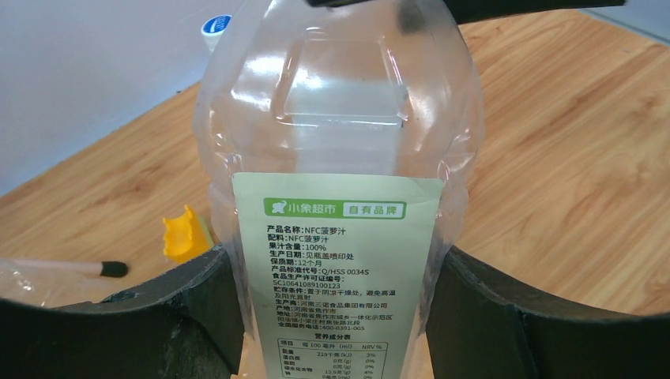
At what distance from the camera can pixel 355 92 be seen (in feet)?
0.254

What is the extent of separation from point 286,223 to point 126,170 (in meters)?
0.530

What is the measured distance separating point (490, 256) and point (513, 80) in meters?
0.258

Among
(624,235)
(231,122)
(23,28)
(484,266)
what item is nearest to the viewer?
(231,122)

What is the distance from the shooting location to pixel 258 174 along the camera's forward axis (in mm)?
80

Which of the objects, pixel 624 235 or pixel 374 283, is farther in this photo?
pixel 624 235

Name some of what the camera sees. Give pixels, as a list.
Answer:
- wider clear bottle (340,118)

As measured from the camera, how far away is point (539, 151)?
395 mm

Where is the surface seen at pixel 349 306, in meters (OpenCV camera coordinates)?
(0.002, 0.032, 0.097)

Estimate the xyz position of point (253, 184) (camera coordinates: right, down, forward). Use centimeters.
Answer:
(-2.1, -0.2, 8.1)

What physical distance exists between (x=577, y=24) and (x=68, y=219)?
787 mm

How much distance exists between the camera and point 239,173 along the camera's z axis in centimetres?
7.9

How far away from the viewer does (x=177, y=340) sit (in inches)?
2.88

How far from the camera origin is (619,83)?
1.389 ft

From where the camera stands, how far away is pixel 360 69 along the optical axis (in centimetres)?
7.9

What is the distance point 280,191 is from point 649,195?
0.420m

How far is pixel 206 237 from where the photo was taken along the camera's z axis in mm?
391

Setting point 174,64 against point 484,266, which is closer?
point 484,266
